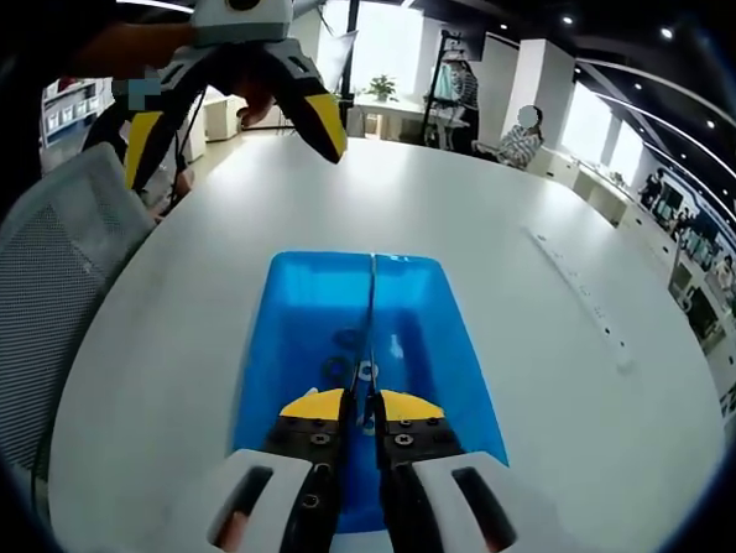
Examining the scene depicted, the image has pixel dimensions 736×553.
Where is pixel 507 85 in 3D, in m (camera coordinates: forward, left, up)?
(2.929, -2.272, 3.064)

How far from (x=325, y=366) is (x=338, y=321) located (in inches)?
1.65

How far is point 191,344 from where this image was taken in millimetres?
165

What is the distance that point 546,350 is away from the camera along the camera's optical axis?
20.3 centimetres

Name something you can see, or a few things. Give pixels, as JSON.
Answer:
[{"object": "tweezers", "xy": [370, 306]}]

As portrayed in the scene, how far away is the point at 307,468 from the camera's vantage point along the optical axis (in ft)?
0.169

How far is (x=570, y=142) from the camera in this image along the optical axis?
3066 millimetres

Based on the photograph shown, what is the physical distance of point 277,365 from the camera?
162 millimetres

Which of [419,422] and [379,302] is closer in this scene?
[419,422]

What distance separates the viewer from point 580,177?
6.888 ft

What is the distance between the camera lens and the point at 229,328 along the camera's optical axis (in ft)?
0.602

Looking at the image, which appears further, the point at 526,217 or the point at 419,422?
the point at 526,217

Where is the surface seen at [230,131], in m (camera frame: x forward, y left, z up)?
(3.281, 2.180, 2.302)

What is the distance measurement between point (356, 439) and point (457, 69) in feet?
7.047

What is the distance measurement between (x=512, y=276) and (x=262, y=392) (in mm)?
289

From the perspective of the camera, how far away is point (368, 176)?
0.451 m

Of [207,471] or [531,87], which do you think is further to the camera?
[531,87]

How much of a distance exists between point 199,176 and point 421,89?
3.148 meters
